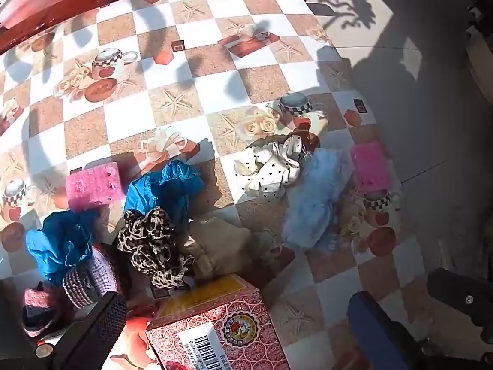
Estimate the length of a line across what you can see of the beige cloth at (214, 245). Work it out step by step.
Real size ≈ 7.1 cm
Endpoints: (184, 253), (251, 236)
Size in pixels = √((251 − 184)² + (253 − 236)²) = 69 px
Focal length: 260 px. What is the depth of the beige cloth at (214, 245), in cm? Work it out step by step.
Distance from the camera = focal length × real size ÷ size in pixels = 260 × 7.1 ÷ 69 = 26.8 cm
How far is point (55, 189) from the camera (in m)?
0.285
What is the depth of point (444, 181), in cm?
103.5
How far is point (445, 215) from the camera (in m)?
1.005
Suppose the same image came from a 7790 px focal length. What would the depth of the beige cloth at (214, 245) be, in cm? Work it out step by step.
Distance from the camera = focal length × real size ÷ size in pixels = 7790 × 7.1 ÷ 69 = 801.6 cm
